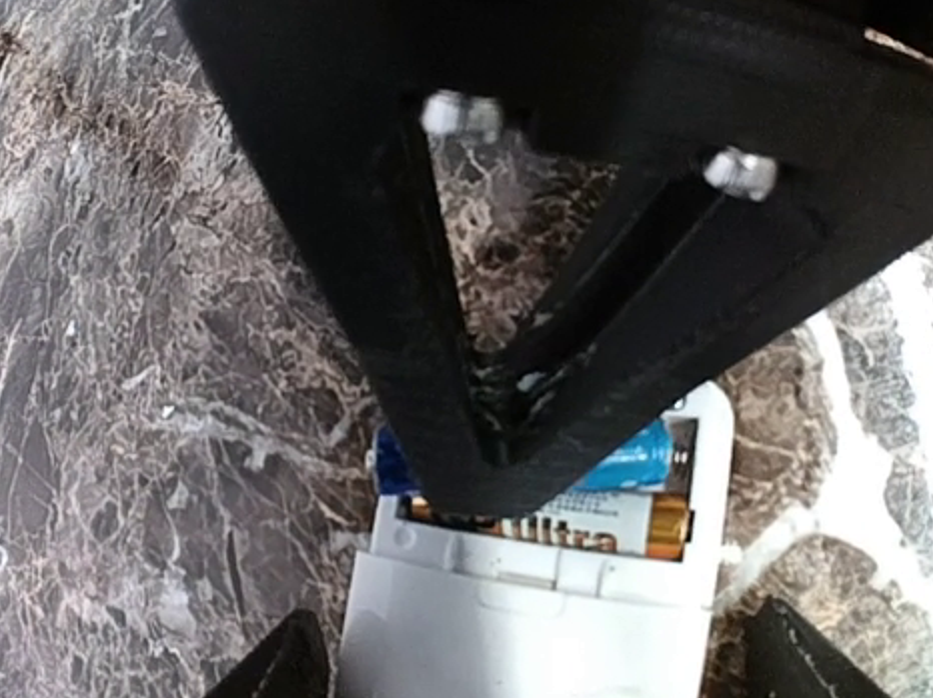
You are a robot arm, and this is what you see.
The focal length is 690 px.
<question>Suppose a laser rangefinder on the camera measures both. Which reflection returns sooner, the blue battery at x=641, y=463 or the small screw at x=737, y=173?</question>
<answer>the small screw</answer>
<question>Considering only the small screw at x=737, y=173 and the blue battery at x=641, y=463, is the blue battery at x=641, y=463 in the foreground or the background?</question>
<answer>the background</answer>
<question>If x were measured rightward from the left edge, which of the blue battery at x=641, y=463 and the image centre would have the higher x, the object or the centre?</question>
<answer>the object</answer>
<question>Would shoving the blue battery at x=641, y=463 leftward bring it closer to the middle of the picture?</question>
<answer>yes</answer>
